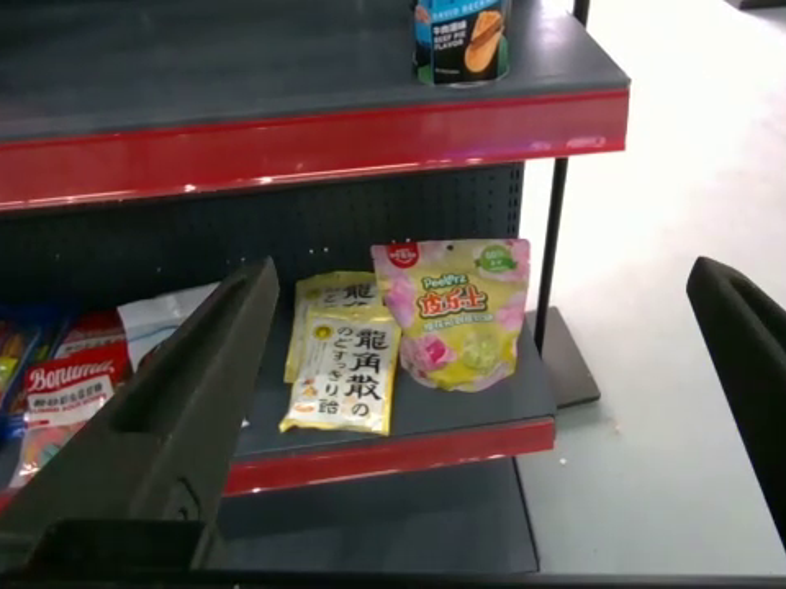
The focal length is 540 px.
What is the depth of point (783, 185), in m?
1.94
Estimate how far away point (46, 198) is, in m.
0.33
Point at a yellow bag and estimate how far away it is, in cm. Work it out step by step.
Location: (347, 370)
Edge pixels: (302, 365), (393, 376)
Span in the image = √((393 − 302)² + (376 − 365)²) = 92 px
Actual span ≈ 11.9 cm
Depth = focal length × actual span ÷ span in the image = 540 × 11.9 ÷ 92 = 69.8 cm
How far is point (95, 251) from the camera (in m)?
0.75
